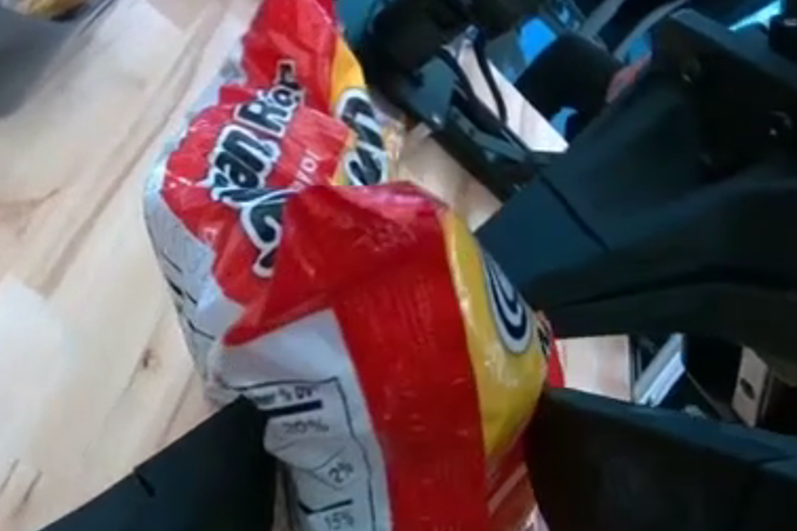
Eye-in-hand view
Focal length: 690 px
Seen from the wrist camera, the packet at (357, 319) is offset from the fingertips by 0.8 centimetres left.
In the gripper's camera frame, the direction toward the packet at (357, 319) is up.
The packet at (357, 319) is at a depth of 8.6 centimetres.
